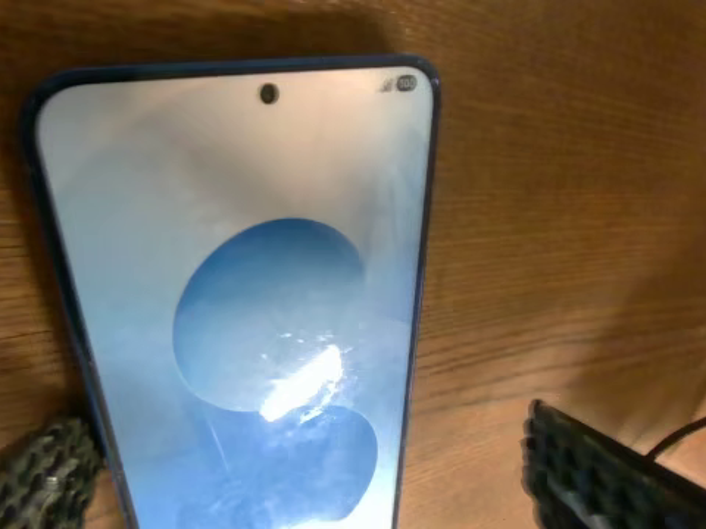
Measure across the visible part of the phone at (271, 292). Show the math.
Actual size: about 7.2 cm
Opposite edges: (62, 292), (419, 292)
Size in pixels = 419 - 62 = 357 px
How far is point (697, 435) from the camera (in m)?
0.307
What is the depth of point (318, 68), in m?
0.080
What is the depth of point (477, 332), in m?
0.148
